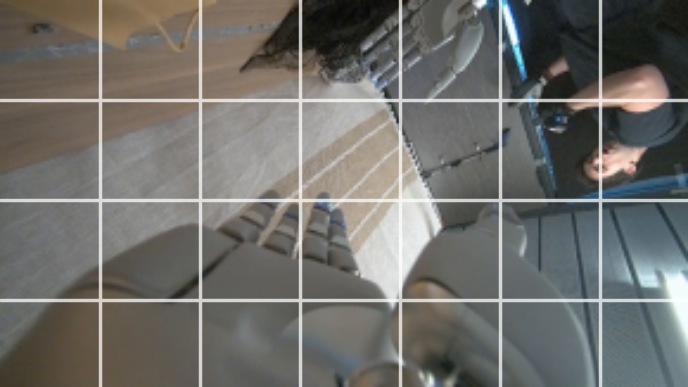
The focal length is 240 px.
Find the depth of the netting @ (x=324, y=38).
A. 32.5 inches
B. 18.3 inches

B.

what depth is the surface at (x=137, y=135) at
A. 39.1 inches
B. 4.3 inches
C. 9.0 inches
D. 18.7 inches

D.

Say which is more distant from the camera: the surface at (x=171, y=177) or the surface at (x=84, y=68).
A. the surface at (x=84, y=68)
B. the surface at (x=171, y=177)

B.

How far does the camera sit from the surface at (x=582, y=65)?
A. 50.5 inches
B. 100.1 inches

A.

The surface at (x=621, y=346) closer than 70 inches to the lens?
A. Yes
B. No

A.

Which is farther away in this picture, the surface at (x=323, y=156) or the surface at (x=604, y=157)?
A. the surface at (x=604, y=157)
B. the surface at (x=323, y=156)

A.

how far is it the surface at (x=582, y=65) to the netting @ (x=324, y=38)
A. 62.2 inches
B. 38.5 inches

A.

